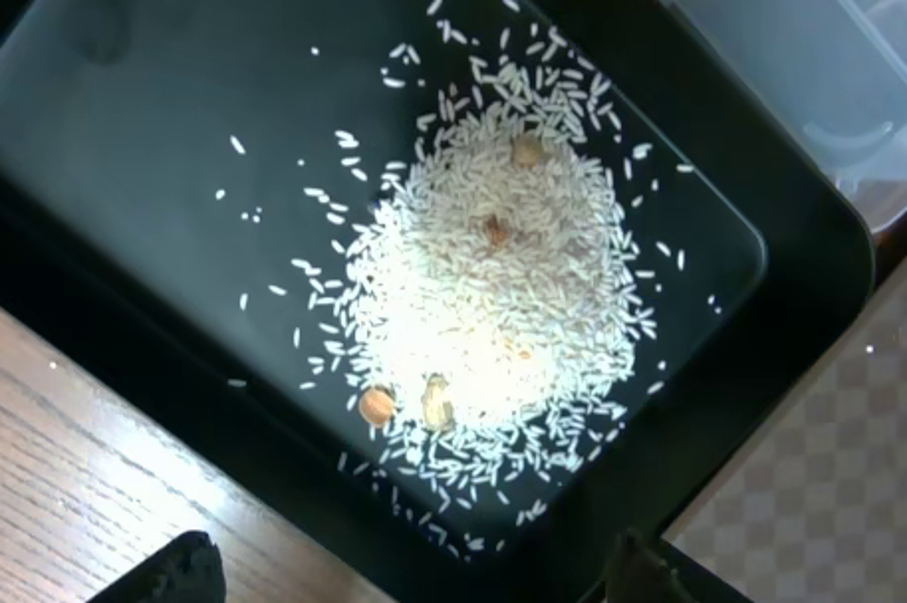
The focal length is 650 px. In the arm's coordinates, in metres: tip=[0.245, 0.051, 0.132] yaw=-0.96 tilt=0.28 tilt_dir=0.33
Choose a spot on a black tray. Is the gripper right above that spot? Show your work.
Black tray: at (62, 268)
Going straight down, the gripper lands at: (376, 356)
Offset right in the image ≈ -0.108 m
Offset up in the image ≈ 0.030 m
Image right, in the arm's axes = (cos(yaw), sin(yaw)) = (cos(-0.96), sin(-0.96)) = (0.574, -0.819)
Image up, in the arm's axes = (-sin(yaw), cos(yaw)) = (0.819, 0.574)
Move = offset right × image right + offset up × image up = -0.108 × (0.574, -0.819) + 0.030 × (0.819, 0.574) = (-0.037, 0.106) m
Target = tip + move = (0.245, 0.051) + (-0.037, 0.106) = (0.208, 0.157) m
Length of the move = √((-0.037)² + 0.106²) = 0.112 m
Lined up (within 0.02 m)? 0.112 ≥ 0.02, so no
